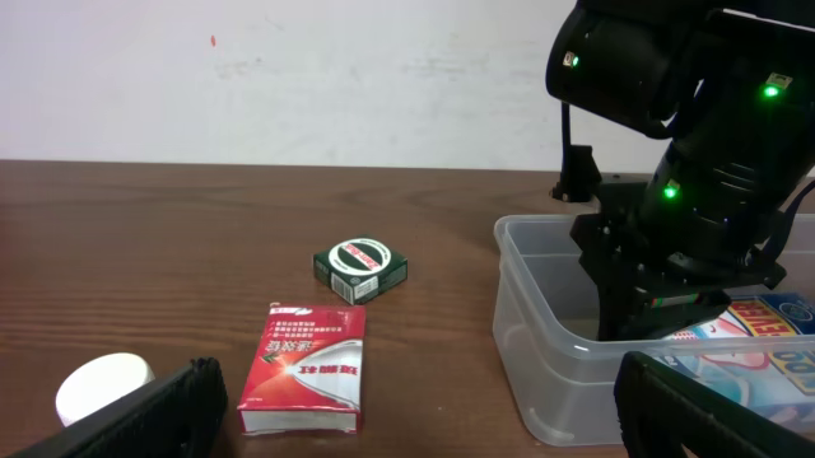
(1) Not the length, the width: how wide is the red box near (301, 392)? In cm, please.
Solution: 6.9 centimetres
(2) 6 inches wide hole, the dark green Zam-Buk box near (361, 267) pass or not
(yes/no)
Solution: Yes
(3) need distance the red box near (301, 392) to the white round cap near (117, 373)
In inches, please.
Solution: 4.2 inches
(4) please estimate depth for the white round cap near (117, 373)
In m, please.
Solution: 0.165 metres
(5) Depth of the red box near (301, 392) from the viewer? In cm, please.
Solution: 24.8 centimetres
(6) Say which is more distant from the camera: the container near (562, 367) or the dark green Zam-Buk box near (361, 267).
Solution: The dark green Zam-Buk box
